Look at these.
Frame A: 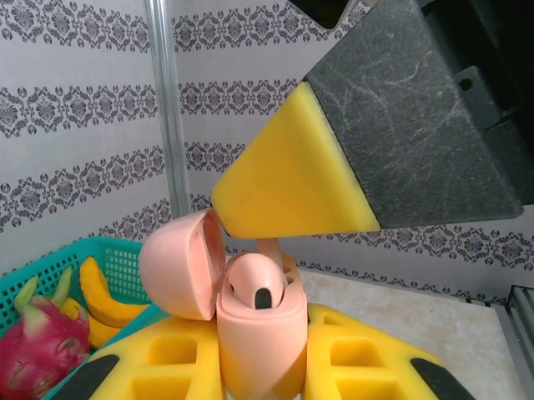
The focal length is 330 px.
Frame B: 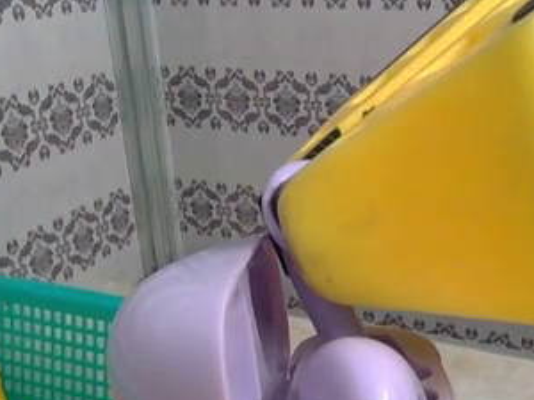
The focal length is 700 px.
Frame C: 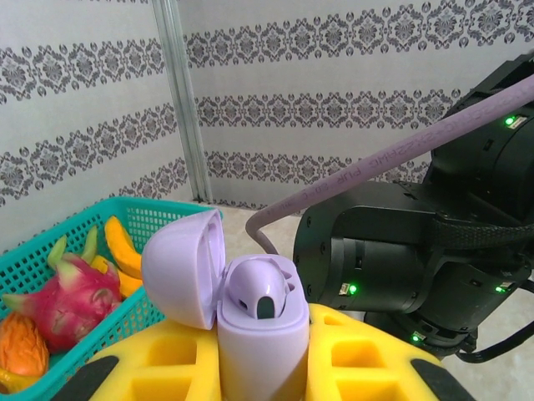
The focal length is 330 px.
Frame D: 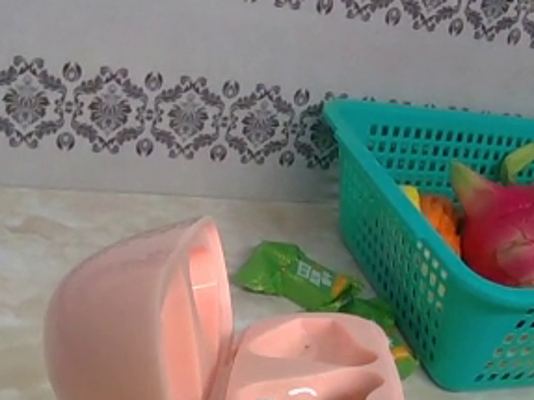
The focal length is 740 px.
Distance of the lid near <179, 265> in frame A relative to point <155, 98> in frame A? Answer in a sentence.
From point <155, 98> in frame A to the lid near <179, 265> in frame A it is 76.1 cm.

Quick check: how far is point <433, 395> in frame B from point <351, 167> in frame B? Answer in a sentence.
The direct distance between point <433, 395> in frame B and point <351, 167> in frame B works out to 2.8 cm.

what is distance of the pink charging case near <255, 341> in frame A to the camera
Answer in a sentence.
The distance from the camera to the pink charging case near <255, 341> in frame A is 6.3 cm.

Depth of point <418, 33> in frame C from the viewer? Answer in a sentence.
Point <418, 33> in frame C appears at a camera distance of 53.5 cm.

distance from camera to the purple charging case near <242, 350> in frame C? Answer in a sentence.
From where the picture was taken, the purple charging case near <242, 350> in frame C is about 6.5 cm away.

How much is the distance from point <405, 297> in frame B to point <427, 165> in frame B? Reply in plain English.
Straight-line distance, point <405, 297> in frame B to point <427, 165> in frame B: 1.6 cm.

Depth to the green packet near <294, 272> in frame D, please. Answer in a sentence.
The range from the camera to the green packet near <294, 272> in frame D is 52.2 cm.

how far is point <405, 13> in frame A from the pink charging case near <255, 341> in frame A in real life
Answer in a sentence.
A straight line from the pink charging case near <255, 341> in frame A to point <405, 13> in frame A would be 7.3 cm long.

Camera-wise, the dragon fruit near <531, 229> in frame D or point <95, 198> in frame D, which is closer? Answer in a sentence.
Between the dragon fruit near <531, 229> in frame D and point <95, 198> in frame D, the one more in the foreground is the dragon fruit near <531, 229> in frame D.

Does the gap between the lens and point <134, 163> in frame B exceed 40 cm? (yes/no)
yes

